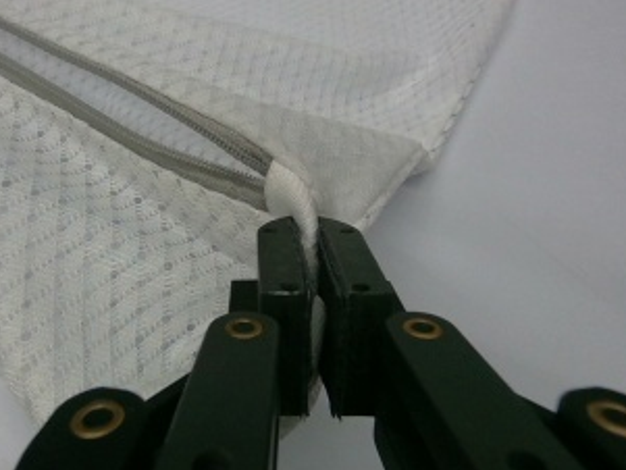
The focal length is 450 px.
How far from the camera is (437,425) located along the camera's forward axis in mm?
54

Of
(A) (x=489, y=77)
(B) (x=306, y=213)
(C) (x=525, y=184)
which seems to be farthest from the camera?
(A) (x=489, y=77)

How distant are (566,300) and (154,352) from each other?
0.138 metres

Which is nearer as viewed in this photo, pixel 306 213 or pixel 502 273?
pixel 306 213

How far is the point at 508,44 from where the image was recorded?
233 mm

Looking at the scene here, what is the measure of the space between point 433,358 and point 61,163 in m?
0.138

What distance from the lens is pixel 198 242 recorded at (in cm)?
13.8

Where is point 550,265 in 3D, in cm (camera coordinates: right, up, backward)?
(8.4, -1.1, -17.1)

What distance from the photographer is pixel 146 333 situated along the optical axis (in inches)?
4.42

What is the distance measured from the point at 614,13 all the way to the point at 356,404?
11.25 inches

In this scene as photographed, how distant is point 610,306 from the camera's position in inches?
6.56

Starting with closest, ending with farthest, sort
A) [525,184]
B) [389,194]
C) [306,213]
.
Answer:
[306,213] < [389,194] < [525,184]

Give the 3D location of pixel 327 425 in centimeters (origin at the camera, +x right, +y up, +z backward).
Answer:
(0.4, -5.3, -12.8)

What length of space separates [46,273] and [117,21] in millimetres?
134

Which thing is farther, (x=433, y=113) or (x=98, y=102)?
(x=433, y=113)

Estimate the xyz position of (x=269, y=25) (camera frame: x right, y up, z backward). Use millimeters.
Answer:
(-21, 99, -212)

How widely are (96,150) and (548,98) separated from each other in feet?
0.650

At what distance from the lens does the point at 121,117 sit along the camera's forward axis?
0.169 metres

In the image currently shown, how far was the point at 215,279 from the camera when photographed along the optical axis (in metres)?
0.129

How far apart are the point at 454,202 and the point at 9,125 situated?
6.56 inches

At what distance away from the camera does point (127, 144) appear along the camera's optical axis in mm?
162

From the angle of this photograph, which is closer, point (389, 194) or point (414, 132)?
point (389, 194)

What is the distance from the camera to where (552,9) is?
0.838ft
